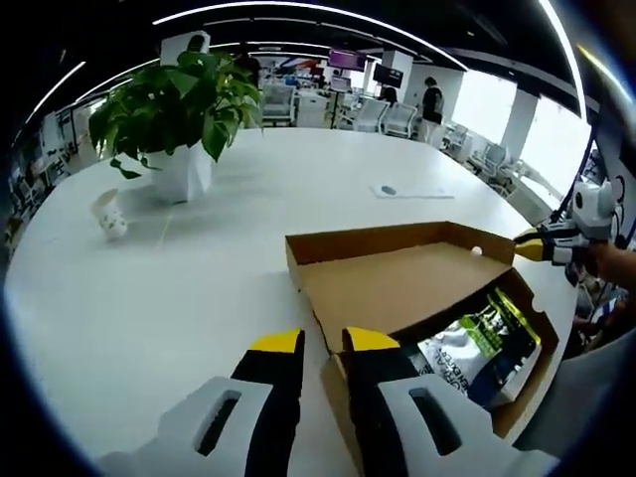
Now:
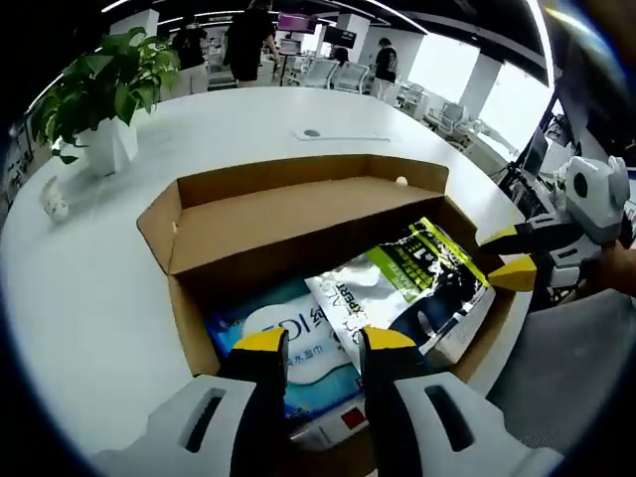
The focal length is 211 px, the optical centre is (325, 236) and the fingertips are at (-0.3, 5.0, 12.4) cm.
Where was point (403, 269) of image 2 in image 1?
[484, 334]
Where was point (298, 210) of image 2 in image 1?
[405, 281]
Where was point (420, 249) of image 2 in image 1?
[495, 317]
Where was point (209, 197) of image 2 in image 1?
[318, 257]
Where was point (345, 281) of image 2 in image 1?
[444, 344]
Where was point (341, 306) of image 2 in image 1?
[442, 364]
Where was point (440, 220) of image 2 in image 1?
[507, 288]
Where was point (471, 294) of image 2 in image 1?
[527, 350]
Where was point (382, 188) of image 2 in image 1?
[463, 259]
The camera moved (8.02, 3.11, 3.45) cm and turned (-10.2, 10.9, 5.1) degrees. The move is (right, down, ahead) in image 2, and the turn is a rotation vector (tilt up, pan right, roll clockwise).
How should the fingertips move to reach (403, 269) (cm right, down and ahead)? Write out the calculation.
Same point in image 1: (484, 334)
Lens distortion: too large to triangulate
Estimated depth ≈ 18.1 cm
Right of the camera ≈ 7.2 cm
Down from the camera ≈ 3.1 cm
Offset = (right, down, depth) - fingertips = (7.2, 3.1, 18.1) - (-0.3, 5.0, 12.4) = (7.5, -1.9, 5.7) cm
Would the fingertips close on that exact spot? no
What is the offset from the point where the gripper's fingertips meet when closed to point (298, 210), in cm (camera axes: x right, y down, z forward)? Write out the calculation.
Same point in image 1: (405, 281)
Lens distortion: too large to triangulate
Estimated depth ≈ 18.8 cm
Right of the camera = (x - centre x) · depth / focal length = (298 - 325) · 18.8 / 211 = -2.4 cm
Down from the camera = (y - centre y) · depth / focal length = (210 - 236) · 18.8 / 211 = -2.3 cm
Offset = (right, down, depth) - fingertips = (-2.4, -2.3, 18.8) - (-0.3, 5.0, 12.4) = (-2.1, -7.3, 6.4) cm
Would the fingertips close on that exact spot? no
